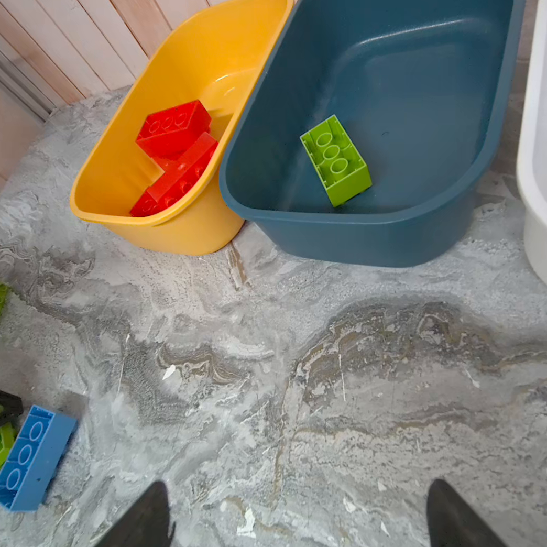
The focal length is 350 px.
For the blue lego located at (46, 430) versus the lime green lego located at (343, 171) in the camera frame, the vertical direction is down.
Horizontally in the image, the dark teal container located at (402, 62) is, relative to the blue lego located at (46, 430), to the right.
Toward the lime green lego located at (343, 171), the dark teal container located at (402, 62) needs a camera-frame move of 2.4 in to the left, 4.3 in down and 2.3 in back.
